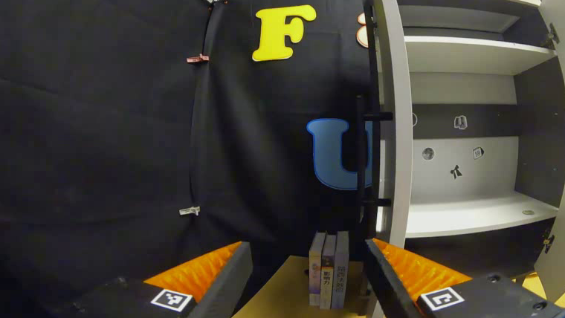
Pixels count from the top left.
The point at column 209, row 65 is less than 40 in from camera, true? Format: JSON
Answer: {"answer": true}
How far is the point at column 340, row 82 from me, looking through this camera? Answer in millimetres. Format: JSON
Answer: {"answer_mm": 844}
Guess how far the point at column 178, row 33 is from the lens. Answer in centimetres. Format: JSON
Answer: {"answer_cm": 67.4}
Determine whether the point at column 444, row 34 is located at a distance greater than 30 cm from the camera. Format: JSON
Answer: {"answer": true}
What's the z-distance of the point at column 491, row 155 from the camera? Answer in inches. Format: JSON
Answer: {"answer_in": 21.0}
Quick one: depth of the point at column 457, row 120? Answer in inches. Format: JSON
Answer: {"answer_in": 22.4}
